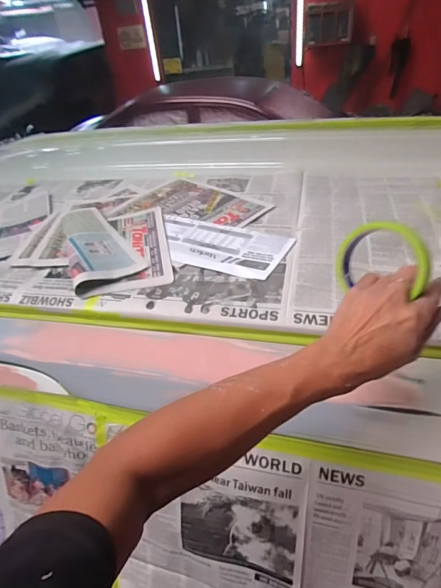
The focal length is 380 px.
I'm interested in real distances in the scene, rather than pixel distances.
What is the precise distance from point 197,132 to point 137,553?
1.352 metres

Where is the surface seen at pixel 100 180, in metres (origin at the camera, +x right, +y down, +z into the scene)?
(-0.347, -0.328, 1.075)

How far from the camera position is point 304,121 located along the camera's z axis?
4.719ft

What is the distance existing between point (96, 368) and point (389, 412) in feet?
1.410

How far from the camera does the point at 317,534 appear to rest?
540 mm

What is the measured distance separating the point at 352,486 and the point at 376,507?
42 mm

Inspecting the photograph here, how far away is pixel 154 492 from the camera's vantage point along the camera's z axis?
0.990 feet

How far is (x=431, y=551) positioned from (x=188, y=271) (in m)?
0.530

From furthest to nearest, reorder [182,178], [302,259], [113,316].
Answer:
[182,178], [302,259], [113,316]

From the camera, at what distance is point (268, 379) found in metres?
0.358

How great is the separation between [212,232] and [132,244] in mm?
164

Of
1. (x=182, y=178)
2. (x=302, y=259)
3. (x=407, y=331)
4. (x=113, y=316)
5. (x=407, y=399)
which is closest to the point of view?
(x=407, y=331)

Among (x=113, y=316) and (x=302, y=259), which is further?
(x=302, y=259)

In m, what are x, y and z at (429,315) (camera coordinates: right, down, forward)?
(0.195, 0.019, 0.357)

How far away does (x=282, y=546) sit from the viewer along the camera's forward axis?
0.553 metres

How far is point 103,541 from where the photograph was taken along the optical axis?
0.242m

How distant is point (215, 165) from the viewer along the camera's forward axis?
43.00 inches

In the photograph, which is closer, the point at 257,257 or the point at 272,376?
the point at 272,376

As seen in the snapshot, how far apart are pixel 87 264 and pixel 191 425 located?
443 mm

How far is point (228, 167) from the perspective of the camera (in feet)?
3.490

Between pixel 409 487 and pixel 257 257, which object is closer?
pixel 409 487

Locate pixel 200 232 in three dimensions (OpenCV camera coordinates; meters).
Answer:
(-0.041, -0.126, 0.771)

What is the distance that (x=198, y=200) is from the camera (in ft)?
2.930
